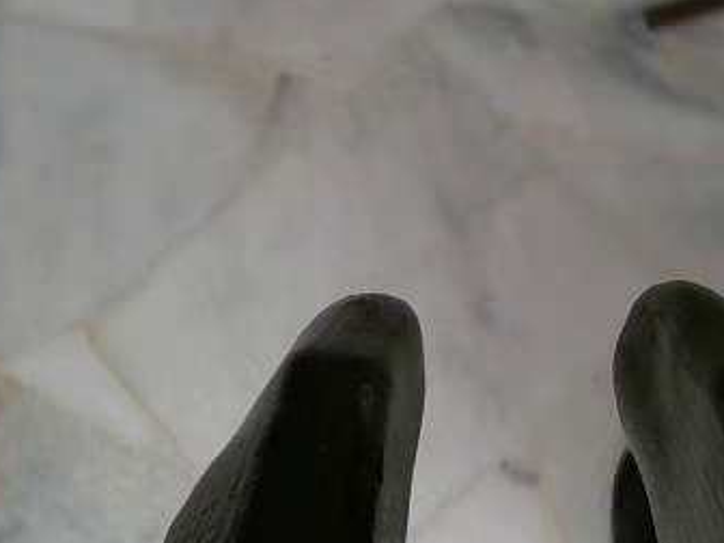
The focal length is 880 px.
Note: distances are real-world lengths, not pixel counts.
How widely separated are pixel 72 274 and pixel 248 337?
7.40 inches

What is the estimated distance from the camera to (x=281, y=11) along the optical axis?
839mm

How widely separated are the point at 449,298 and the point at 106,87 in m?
0.400

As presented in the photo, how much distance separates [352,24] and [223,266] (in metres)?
0.252

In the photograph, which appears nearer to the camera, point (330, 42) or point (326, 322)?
point (326, 322)

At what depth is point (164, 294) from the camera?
2.626 feet

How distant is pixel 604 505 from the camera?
2.163 feet

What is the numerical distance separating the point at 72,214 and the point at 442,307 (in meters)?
0.369

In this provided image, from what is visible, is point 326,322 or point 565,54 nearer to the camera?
point 326,322

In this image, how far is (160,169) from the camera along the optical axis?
83.7cm

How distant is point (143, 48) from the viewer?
0.866 metres

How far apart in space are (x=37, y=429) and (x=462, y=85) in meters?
0.479

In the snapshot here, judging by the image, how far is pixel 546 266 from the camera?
2.303 feet

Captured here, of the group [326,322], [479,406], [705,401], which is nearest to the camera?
[705,401]

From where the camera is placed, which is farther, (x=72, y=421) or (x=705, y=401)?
(x=72, y=421)

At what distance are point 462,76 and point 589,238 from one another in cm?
19.1

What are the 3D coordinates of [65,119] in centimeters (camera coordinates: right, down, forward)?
(-28.1, -14.5, 87.3)

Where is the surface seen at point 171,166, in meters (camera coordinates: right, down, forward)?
(-0.174, -0.096, 0.834)

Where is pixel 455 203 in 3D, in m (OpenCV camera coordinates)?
(0.080, -0.056, 0.738)

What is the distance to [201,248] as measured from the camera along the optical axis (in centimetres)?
80.3

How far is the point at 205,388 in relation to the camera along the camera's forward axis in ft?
2.506

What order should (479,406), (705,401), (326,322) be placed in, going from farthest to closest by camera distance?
1. (479,406)
2. (326,322)
3. (705,401)

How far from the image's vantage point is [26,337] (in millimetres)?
828
